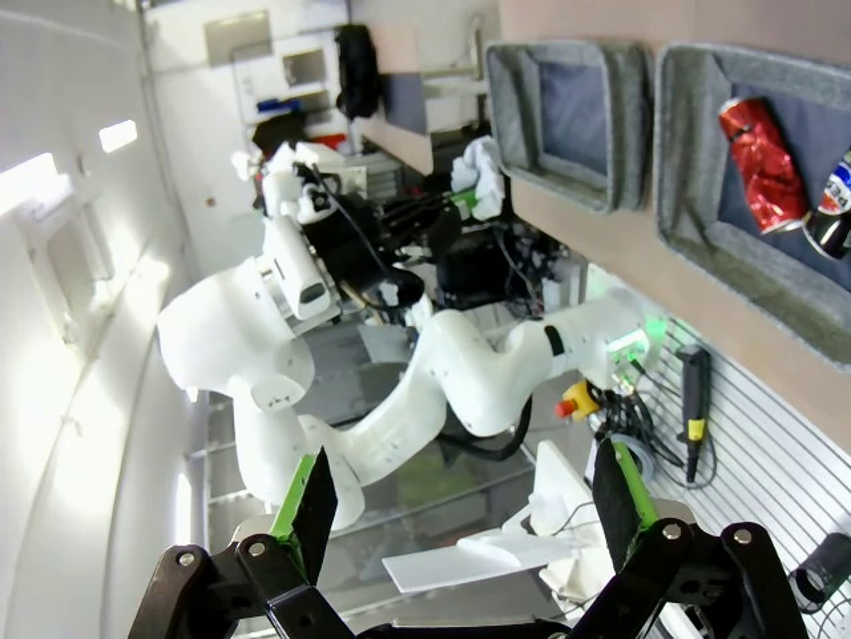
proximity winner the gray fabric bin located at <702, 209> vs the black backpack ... The gray fabric bin
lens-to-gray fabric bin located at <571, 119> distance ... 66.5 cm
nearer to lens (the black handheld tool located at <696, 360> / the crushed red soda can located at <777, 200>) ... The crushed red soda can
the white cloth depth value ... 44.9 cm
